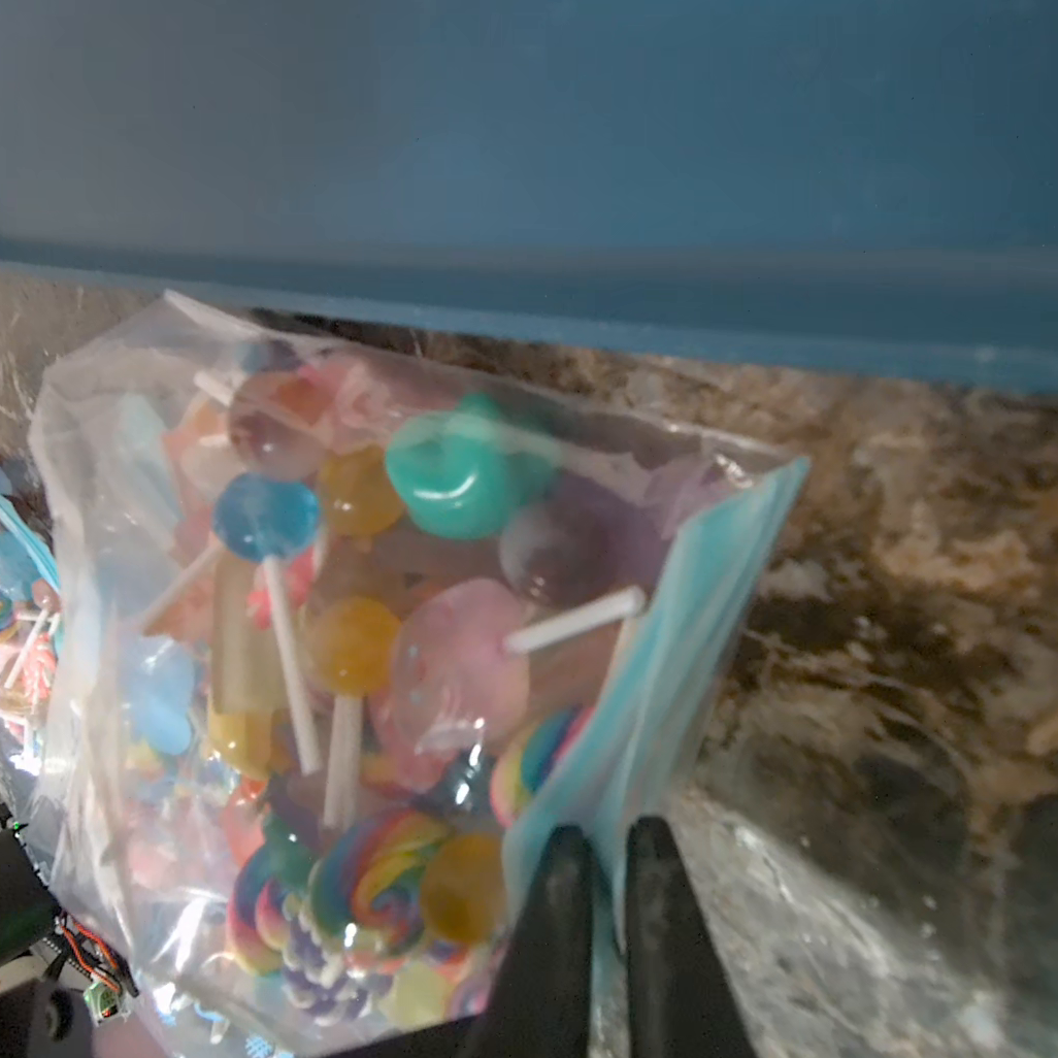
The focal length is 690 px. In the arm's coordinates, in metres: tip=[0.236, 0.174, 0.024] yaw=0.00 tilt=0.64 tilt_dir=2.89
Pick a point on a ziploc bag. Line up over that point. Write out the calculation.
Ziploc bag: pixel (408, 577)
Where the gripper would land: (672, 784)
Offset right in the picture ≈ -0.033 m
Offset up in the picture ≈ 0.031 m
Picture right, in the arm's axes = (cos(yaw), sin(yaw)) = (cos(0.00), sin(0.00)) = (1.000, 0.000)
Picture up, in the arm's axes = (-sin(yaw), cos(yaw)) = (0.000, 1.000)
Move = offset right · picture right + offset up · picture up = -0.033 · (1.000, 0.000) + 0.031 · (0.000, 1.000) = (-0.033, 0.031) m
Goal = tip + move = (0.236, 0.174) + (-0.033, 0.031) = (0.203, 0.205) m
Length of the move = √((-0.033)² + 0.031²) = 0.045 m
Lined up before the move (within 0.02 m)? 0.045 ≥ 0.02, so no
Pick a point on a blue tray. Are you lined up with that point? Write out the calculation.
Blue tray: pixel (1055, 118)
Where the gripper would land: (672, 784)
Offset right in the picture ≈ 0.036 m
Offset up in the picture ≈ 0.085 m
Picture right, in the arm's axes = (cos(yaw), sin(yaw)) = (cos(0.00), sin(0.00)) = (1.000, 0.000)
Picture up, in the arm's axes = (-sin(yaw), cos(yaw)) = (0.000, 1.000)
Move = offset right · picture right + offset up · picture up = 0.036 · (1.000, 0.000) + 0.085 · (0.000, 1.000) = (0.036, 0.085) m
Goal = tip + move = (0.236, 0.174) + (0.036, 0.085) = (0.272, 0.259) m
Length of the move = √(0.036² + 0.085²) = 0.092 m
Lined up (within 0.02 m)? 0.092 ≥ 0.02, so no
